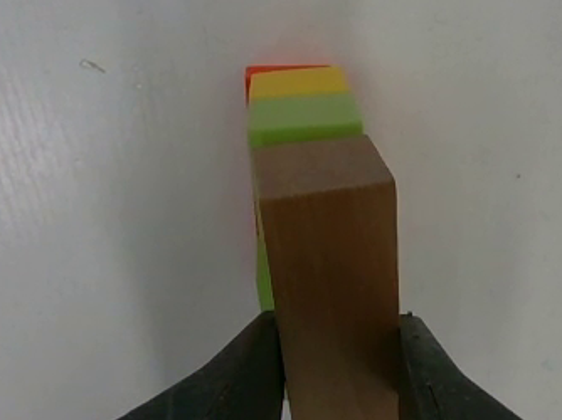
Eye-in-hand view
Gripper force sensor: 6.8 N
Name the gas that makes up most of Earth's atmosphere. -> Nitrogen makes up most of Earth's atmosphere.
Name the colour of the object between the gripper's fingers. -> The object between the fingers is brown.
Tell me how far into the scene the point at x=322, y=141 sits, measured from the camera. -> 0.137 meters, roughly.
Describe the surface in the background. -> It is a plain, pale whitish surface with a few small specks.
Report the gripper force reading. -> 6.8 N
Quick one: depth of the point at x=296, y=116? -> Approximately 0.146 meters.
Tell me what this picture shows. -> A brown block sits between two dark gripper fingers, with green, yellow and red blocks lined up behind it over a pale surface.
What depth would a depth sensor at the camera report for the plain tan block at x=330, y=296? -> Maybe 0.128 meters.
